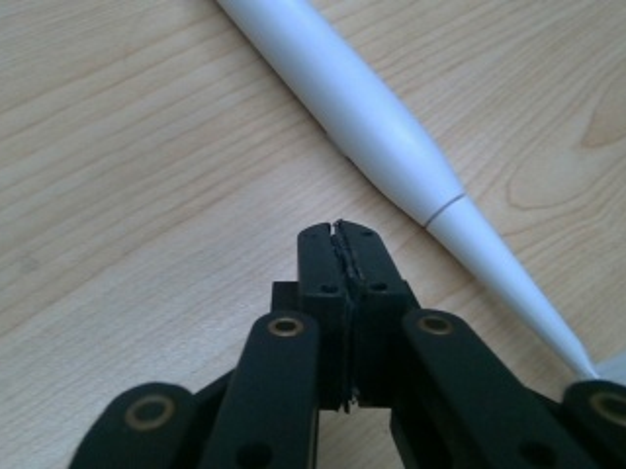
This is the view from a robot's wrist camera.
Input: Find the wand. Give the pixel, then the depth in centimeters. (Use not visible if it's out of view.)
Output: (382, 137), 13.5 cm
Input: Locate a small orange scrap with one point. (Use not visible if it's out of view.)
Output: not visible
